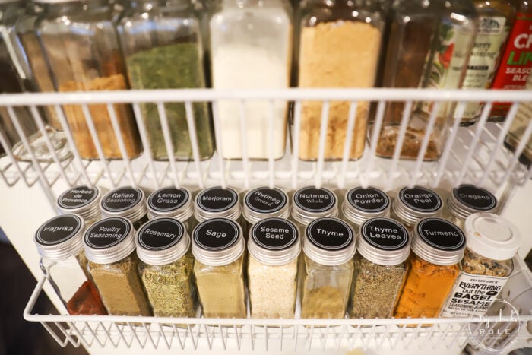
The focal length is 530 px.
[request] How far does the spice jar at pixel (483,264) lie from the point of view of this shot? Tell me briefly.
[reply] Approximately 43.9 centimeters.
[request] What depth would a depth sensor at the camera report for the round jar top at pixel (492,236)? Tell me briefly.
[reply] Roughly 42.8 centimeters.
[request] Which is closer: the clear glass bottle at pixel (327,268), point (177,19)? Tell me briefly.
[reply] Point (177,19), by the look of it.
